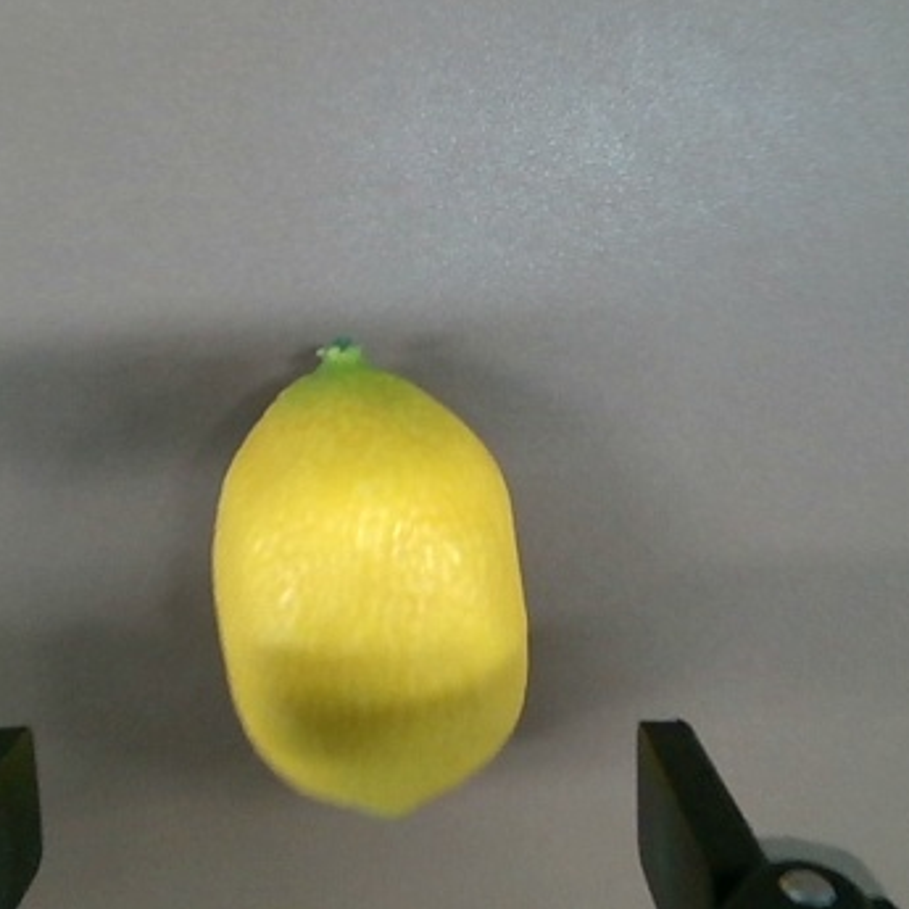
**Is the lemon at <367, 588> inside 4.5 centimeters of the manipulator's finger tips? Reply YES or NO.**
YES

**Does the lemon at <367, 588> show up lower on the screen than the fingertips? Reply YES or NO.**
NO

